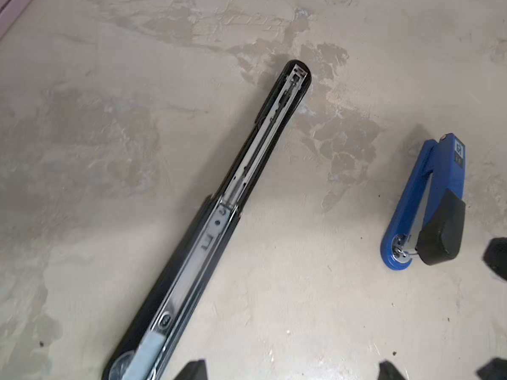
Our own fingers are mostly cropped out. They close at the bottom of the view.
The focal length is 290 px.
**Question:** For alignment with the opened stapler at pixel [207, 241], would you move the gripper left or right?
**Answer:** Left

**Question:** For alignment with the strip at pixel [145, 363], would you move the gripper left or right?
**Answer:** Left

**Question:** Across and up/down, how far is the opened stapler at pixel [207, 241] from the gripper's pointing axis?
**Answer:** Left by 0.059 m / down by 0.026 m

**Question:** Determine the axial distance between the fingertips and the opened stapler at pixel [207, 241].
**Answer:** 0.124 m

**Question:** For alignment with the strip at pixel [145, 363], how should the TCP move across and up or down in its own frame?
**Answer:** Left by 0.094 m / down by 0.081 m

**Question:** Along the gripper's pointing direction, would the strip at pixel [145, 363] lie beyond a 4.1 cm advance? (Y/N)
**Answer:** Y

